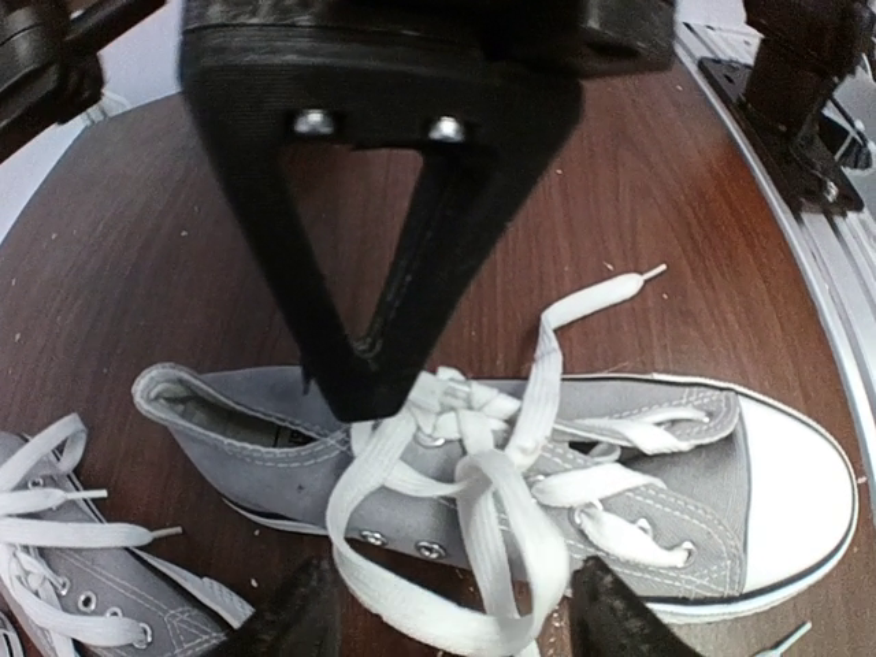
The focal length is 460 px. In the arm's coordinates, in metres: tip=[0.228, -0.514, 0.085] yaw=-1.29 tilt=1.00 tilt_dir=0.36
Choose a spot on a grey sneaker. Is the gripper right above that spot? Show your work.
Grey sneaker: at (84, 591)
Going straight down, the gripper lands at: (478, 590)
Offset right in the picture ≈ -0.145 m
Offset up in the picture ≈ -0.023 m
Picture right, in the arm's axes = (cos(yaw), sin(yaw)) = (cos(-1.29), sin(-1.29)) = (0.277, -0.961)
Picture up, in the arm's axes = (-sin(yaw), cos(yaw)) = (0.961, 0.277)
Move = offset right · picture right + offset up · picture up = -0.145 · (0.277, -0.961) + (-0.023) · (0.961, 0.277) = (-0.062, 0.133) m
Goal = tip + move = (0.228, -0.514) + (-0.062, 0.133) = (0.166, -0.381) m
Length of the move = √((-0.062)² + 0.133²) = 0.147 m
Lined up (within 0.02 m)? 0.147 ≥ 0.02, so no
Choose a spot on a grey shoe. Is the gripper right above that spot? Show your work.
Grey shoe: at (731, 505)
Going straight down, the gripper lands at: (478, 590)
Offset right in the picture ≈ 0.080 m
Offset up in the picture ≈ 0.015 m
Picture right, in the arm's axes = (cos(yaw), sin(yaw)) = (cos(-1.29), sin(-1.29)) = (0.277, -0.961)
Picture up, in the arm's axes = (-sin(yaw), cos(yaw)) = (0.961, 0.277)
Move = offset right · picture right + offset up · picture up = 0.080 · (0.277, -0.961) + 0.015 · (0.961, 0.277) = (0.037, -0.073) m
Goal = tip + move = (0.228, -0.514) + (0.037, -0.073) = (0.265, -0.587) m
Length of the move = √(0.037² + (-0.073)²) = 0.082 m
Lined up (within 0.02 m)? 0.082 ≥ 0.02, so no
